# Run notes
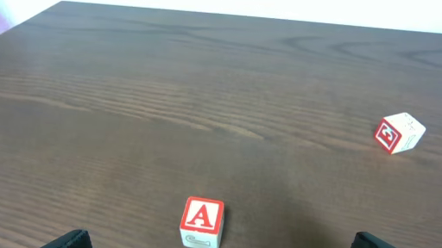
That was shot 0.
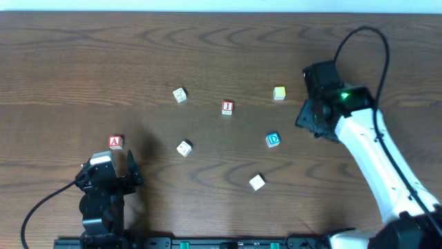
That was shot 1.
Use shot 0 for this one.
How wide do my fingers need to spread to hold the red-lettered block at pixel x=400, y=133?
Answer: Roughly 0.044 m
